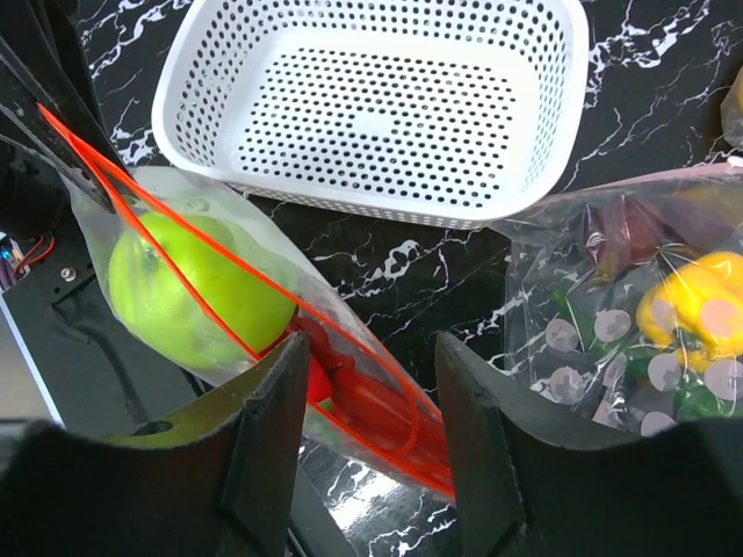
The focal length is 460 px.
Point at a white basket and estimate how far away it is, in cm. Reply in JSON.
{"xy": [411, 110], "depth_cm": 45.6}
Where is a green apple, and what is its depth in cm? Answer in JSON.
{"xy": [148, 296], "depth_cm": 17.9}
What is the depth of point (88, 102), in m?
0.157
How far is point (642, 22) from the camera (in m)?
0.454
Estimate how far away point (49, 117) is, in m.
0.123
